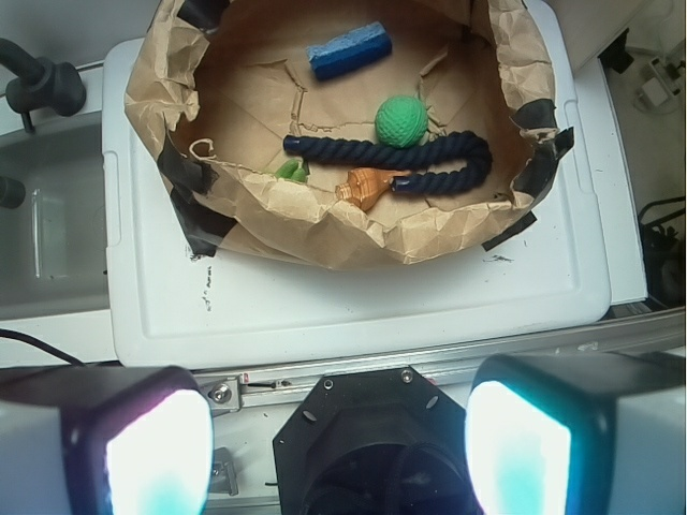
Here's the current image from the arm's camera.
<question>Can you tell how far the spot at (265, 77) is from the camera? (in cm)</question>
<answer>29.1 centimetres</answer>
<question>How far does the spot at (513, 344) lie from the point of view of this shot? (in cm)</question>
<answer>28.0 centimetres</answer>
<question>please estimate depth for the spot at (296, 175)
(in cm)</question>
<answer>27.6 centimetres</answer>
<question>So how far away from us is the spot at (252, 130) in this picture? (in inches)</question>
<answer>11.3 inches</answer>
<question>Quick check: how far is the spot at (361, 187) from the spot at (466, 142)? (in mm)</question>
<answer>88 millimetres</answer>
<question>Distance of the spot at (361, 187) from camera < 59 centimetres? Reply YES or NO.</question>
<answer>YES</answer>
